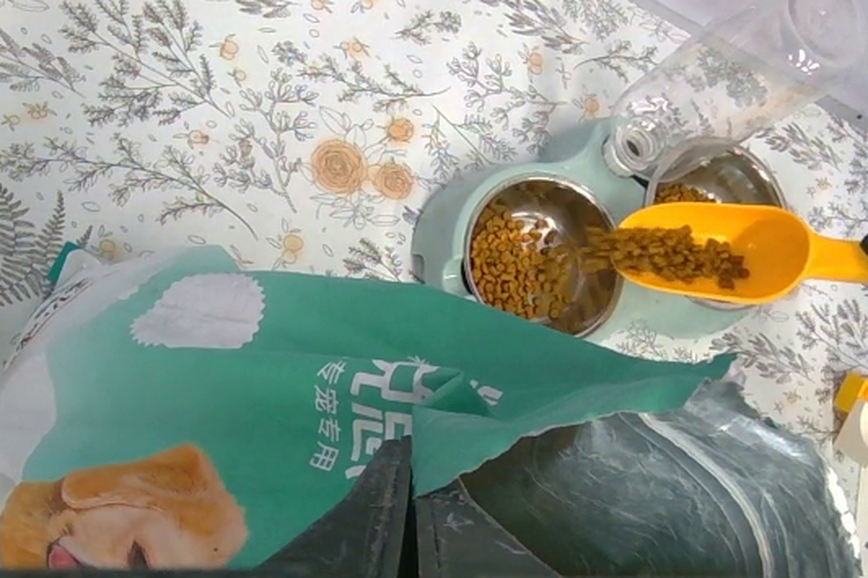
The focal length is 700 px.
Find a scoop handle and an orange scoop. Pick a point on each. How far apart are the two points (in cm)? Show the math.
Scoop handle: pixel (837, 262), depth ≈ 39.1 cm
Orange scoop: pixel (790, 254), depth ≈ 40.6 cm
Offset in the image plane ≈ 2.0 cm
Depth offset = 40.6 - 39.1 = 1.5 cm
Straight-line distance = sqrt(offset in the image plane^2 + depth offset^2) = sqrt(2.0^2 + 1.5^2) = 2.5 cm
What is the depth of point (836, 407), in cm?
61.2
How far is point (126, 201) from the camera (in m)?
0.447
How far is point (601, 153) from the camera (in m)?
0.500
